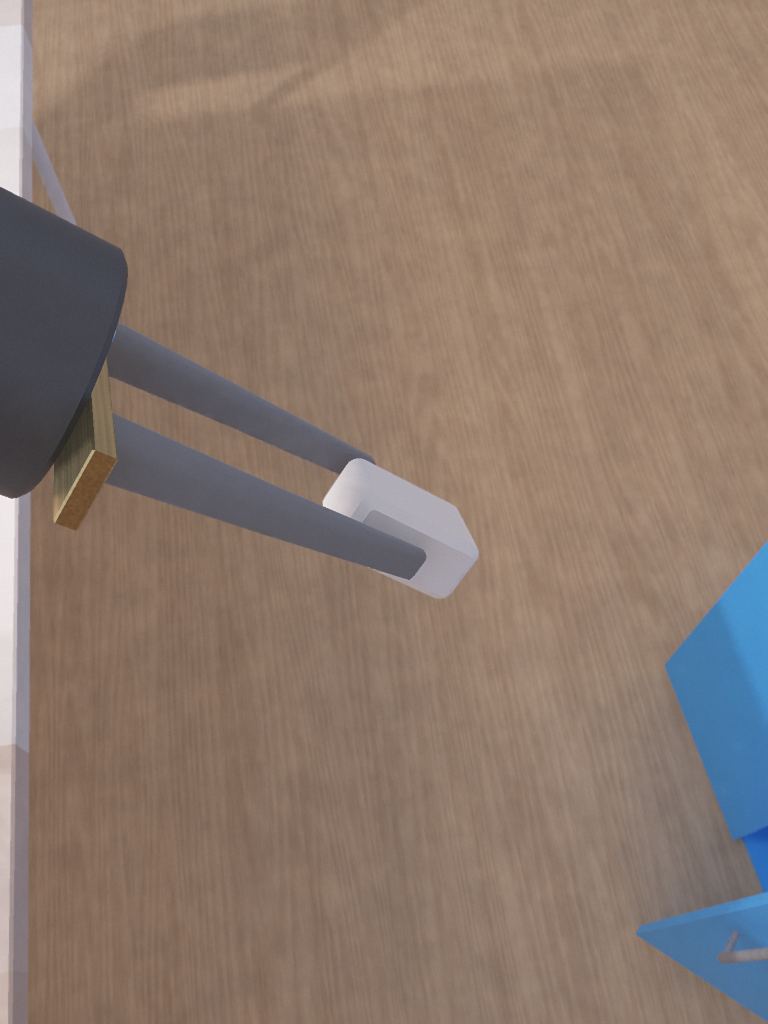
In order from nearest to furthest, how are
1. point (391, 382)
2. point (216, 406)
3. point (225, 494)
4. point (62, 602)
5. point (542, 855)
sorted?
point (225, 494), point (216, 406), point (542, 855), point (62, 602), point (391, 382)

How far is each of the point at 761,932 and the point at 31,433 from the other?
1.000m

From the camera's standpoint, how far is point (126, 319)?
1889 mm

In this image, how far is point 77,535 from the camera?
1676 mm

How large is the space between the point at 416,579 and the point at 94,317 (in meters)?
0.126

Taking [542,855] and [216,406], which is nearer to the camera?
[216,406]

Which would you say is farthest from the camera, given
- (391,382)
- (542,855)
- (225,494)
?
(391,382)

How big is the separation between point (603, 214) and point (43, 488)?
125.6cm

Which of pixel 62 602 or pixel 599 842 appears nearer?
pixel 599 842

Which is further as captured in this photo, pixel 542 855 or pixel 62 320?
pixel 542 855

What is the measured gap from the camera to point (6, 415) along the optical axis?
0.221 metres

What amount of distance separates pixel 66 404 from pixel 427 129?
2074 millimetres

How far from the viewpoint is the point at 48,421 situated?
0.737 feet

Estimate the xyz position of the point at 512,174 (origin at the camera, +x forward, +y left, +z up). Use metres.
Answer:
(2.055, -0.277, 0.728)

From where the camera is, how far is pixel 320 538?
0.868ft

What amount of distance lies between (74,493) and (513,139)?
2.091m

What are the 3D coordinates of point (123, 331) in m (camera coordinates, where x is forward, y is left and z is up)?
(0.287, 0.079, 0.054)

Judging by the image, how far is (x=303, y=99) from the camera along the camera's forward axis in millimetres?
2165

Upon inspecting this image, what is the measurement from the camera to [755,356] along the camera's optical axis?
1.836m

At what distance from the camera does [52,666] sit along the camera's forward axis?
1569 millimetres

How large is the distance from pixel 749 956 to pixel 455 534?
850mm

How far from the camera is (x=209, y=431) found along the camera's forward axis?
5.808 ft

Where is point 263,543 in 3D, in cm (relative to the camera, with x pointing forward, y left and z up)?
(166.6, 21.1, -5.5)
